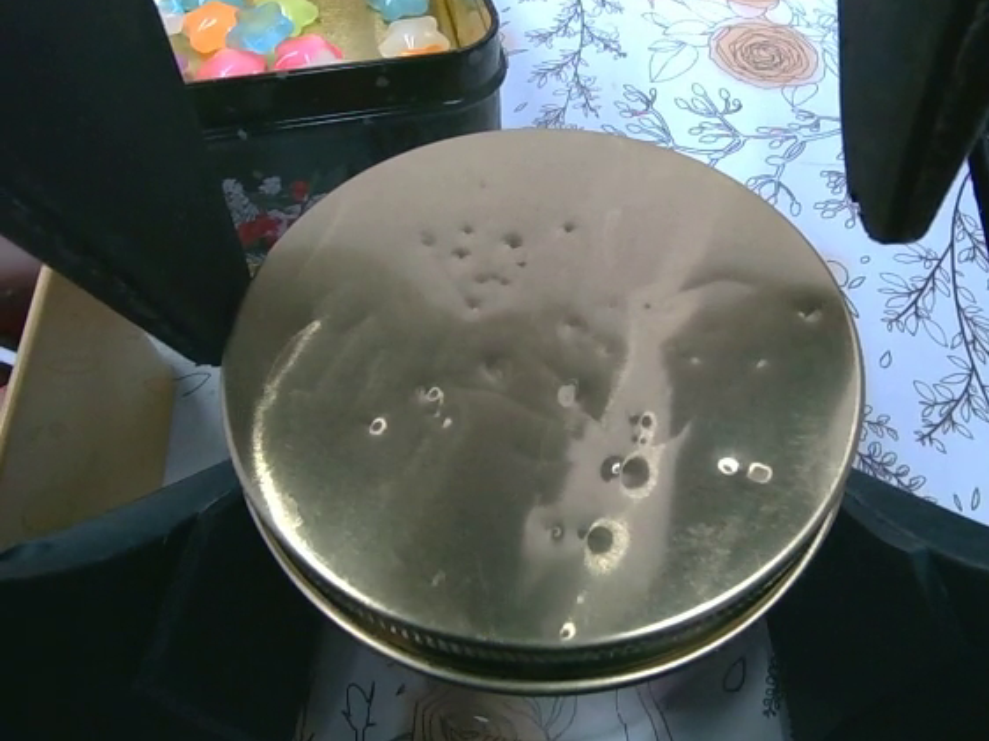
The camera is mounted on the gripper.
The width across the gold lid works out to eight centimetres.
